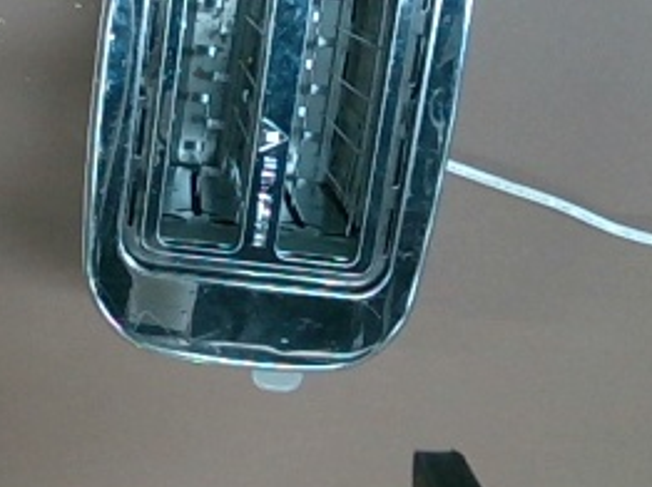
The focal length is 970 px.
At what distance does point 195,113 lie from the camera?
0.500 meters

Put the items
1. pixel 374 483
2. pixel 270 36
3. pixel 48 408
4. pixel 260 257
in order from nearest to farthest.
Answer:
pixel 270 36 → pixel 260 257 → pixel 48 408 → pixel 374 483

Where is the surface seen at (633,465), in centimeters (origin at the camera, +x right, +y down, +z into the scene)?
(19.8, 14.3, 68.5)

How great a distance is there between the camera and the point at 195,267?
0.422m

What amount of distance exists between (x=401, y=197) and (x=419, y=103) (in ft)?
0.137

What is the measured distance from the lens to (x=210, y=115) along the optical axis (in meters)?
0.496

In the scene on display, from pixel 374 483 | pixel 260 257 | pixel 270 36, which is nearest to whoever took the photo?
pixel 270 36

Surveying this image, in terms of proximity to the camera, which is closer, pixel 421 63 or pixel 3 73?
pixel 421 63

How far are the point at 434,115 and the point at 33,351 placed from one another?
0.323 metres

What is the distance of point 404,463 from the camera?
2.177ft

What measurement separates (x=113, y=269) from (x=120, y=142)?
5.7cm

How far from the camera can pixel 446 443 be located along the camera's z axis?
663 millimetres

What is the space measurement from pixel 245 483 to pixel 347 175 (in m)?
0.270

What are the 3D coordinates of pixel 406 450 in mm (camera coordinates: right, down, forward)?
(50, 133, 661)

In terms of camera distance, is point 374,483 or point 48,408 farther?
point 374,483

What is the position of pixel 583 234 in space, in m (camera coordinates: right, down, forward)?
(0.158, -0.008, 0.632)

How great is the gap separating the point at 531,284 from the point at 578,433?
109 mm

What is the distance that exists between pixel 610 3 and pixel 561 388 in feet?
0.812

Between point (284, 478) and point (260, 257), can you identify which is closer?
point (260, 257)

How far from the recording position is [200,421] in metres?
0.636

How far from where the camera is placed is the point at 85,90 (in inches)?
22.14

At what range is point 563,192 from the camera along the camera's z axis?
0.622 m

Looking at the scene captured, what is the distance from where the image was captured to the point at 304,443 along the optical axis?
0.650 meters
